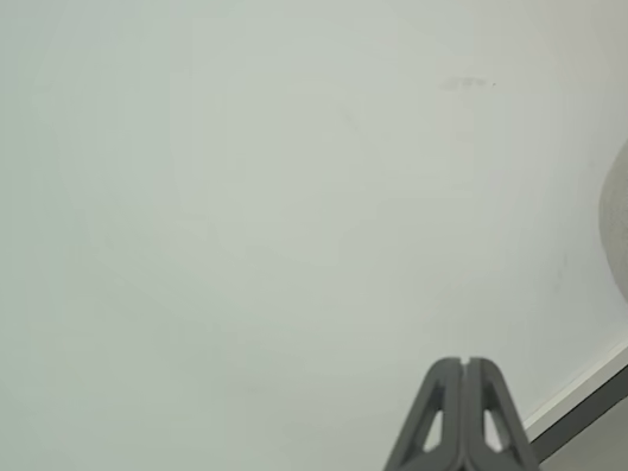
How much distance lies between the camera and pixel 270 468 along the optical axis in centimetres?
77.7

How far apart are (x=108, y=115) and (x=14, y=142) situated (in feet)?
0.321

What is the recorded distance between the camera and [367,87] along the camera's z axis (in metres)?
0.595

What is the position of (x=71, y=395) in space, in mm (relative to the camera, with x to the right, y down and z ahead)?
(-288, 196, 766)

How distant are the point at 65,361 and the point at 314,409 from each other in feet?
0.942

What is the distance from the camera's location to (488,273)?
64.3 centimetres

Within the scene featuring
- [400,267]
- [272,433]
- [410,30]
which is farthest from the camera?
[272,433]

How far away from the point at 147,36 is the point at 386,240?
0.933ft

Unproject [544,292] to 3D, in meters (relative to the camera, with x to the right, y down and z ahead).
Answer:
(0.262, 0.061, 0.641)

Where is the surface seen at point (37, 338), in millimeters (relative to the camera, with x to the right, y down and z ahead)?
(-308, 121, 741)

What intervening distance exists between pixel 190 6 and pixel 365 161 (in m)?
0.200

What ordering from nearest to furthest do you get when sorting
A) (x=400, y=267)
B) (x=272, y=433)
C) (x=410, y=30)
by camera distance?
(x=410, y=30)
(x=400, y=267)
(x=272, y=433)

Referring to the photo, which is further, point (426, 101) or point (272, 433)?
point (272, 433)

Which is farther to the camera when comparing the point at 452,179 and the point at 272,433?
the point at 272,433

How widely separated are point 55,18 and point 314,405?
0.467 m

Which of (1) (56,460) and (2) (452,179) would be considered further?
(1) (56,460)

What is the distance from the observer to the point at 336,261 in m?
0.662

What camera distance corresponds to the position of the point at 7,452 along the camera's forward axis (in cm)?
81.0

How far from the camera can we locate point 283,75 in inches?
23.74

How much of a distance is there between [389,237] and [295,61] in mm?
192

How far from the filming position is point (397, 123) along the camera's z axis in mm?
602

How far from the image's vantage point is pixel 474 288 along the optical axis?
65.1 cm

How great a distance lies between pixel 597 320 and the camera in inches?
25.40
